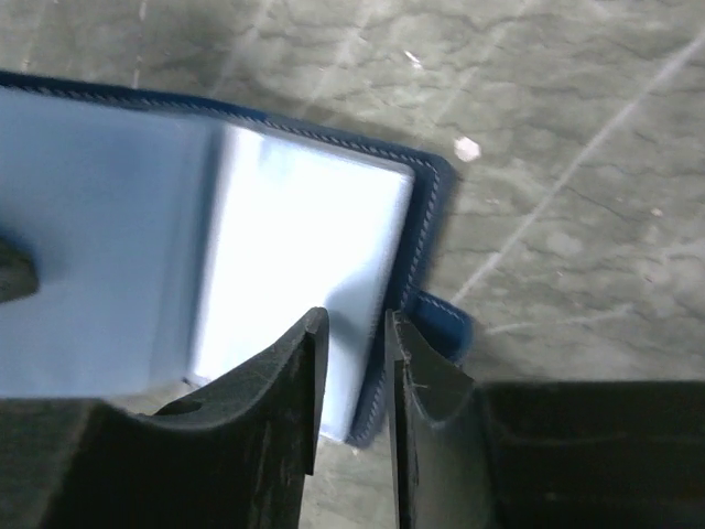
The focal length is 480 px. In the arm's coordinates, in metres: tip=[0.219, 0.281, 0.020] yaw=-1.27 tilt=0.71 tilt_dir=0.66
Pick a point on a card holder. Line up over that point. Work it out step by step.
Card holder: at (442, 322)
Spot straight below the gripper: (363, 315)
Offset right in the image ~ 0.025 m
Offset up in the image ~ -0.003 m
Image right, in the arm's axes = (cos(yaw), sin(yaw)) = (cos(-1.27), sin(-1.27)) = (0.296, -0.955)
Image up, in the arm's axes = (-sin(yaw), cos(yaw)) = (0.955, 0.296)
Move = offset right * image right + offset up * image up = 0.025 * (0.296, -0.955) + (-0.003) * (0.955, 0.296) = (0.005, -0.025) m
Target = tip + move = (0.219, 0.281) + (0.005, -0.025) = (0.224, 0.256) m
Distance to move = sqrt(0.005**2 + (-0.025)**2) = 0.025 m
Lined up before moving (within 0.02 m)? 0.025 >= 0.02, so no
